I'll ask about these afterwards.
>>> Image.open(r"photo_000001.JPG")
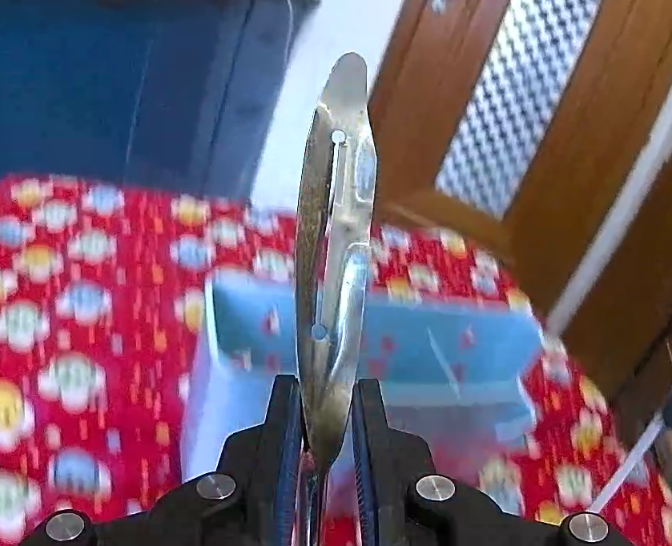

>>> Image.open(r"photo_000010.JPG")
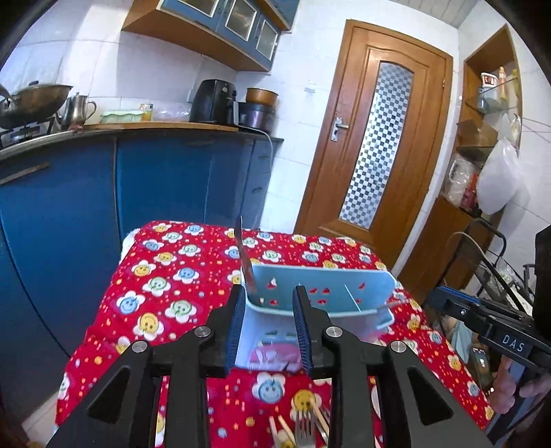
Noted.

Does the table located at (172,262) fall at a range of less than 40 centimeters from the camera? Yep.
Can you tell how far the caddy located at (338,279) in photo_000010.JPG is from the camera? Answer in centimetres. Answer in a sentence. Judging by eye, the caddy located at (338,279) in photo_000010.JPG is 23.5 centimeters from the camera.
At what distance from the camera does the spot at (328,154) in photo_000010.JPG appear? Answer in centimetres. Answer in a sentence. The distance from the camera to the spot at (328,154) in photo_000010.JPG comes out to 139.4 centimeters.
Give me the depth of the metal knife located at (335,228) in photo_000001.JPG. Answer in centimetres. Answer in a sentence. Relative to the camera, the metal knife located at (335,228) in photo_000001.JPG sits at a depth of 12.4 centimeters.
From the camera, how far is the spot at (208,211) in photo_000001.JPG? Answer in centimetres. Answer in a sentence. Seen from the camera, the spot at (208,211) in photo_000001.JPG lies at a depth of 47.6 centimeters.
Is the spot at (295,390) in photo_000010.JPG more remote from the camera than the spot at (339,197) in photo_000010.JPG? Nope.
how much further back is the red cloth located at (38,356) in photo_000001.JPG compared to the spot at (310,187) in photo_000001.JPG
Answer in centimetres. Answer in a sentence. Depth-wise, the red cloth located at (38,356) in photo_000001.JPG exceeds the spot at (310,187) in photo_000001.JPG by 13.3 centimeters.
